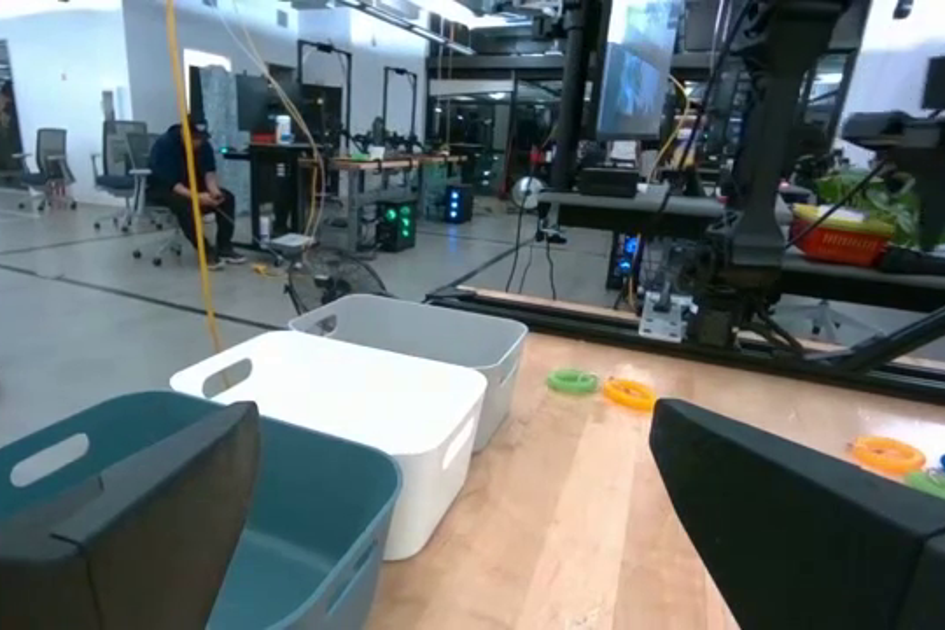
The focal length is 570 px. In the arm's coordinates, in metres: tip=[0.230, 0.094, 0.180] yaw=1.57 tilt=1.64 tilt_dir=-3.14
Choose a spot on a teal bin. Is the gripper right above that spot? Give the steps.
Teal bin: at (301, 574)
Where the gripper would land: below the picture
Gap right in the picture ≈ -0.059 m
Gap up in the picture ≈ 0.169 m
Picture right, in the arm's axes = (cos(yaw), sin(yaw)) = (cos(1.57), sin(1.57)) = (0.001, 1.000)
Picture up, in the arm's axes = (-sin(yaw), cos(yaw)) = (-1.000, 0.001)
Move = gap right * picture right + gap up * picture up = -0.059 * (0.001, 1.000) + 0.169 * (-1.000, 0.001) = (-0.169, -0.059) m
Goal = tip + move = (0.230, 0.094) + (-0.169, -0.059) = (0.061, 0.035) m
Length of the move = sqrt((-0.169)^2 + (-0.059)^2) = 0.179 m
Lined up (within 0.02 m)? 0.179 >= 0.02, so no
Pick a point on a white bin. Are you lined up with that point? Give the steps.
White bin: at (391, 401)
Where the gripper would land: below the picture
Gap right in the picture ≈ -0.011 m
Gap up in the picture ≈ 0.315 m
Picture right, in the arm's axes = (cos(yaw), sin(yaw)) = (cos(1.57), sin(1.57)) = (0.001, 1.000)
Picture up, in the arm's axes = (-sin(yaw), cos(yaw)) = (-1.000, 0.001)
Move = gap right * picture right + gap up * picture up = -0.011 * (0.001, 1.000) + 0.315 * (-1.000, 0.001) = (-0.315, -0.011) m
Goal = tip + move = (0.230, 0.094) + (-0.315, -0.011) = (-0.085, 0.083) m
Length of the move = sqrt((-0.315)^2 + (-0.011)^2) = 0.315 m
Lined up (within 0.02 m)? 0.315 >= 0.02, so no
